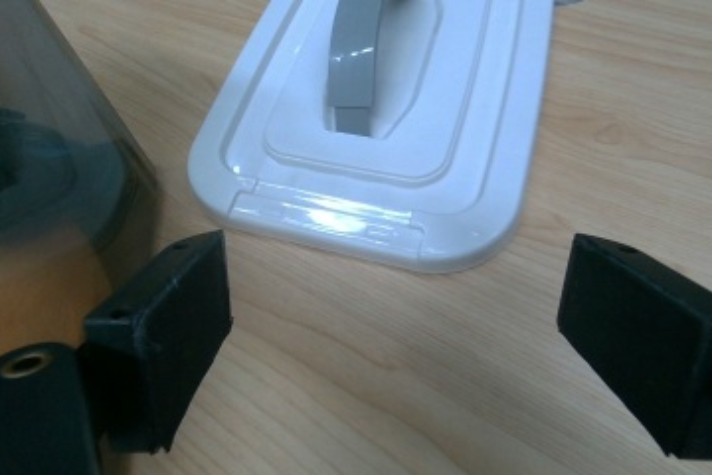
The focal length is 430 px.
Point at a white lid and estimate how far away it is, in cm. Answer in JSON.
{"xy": [400, 196], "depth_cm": 20.3}
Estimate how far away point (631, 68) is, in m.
0.230
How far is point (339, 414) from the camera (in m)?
0.171
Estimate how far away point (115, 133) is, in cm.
19.7
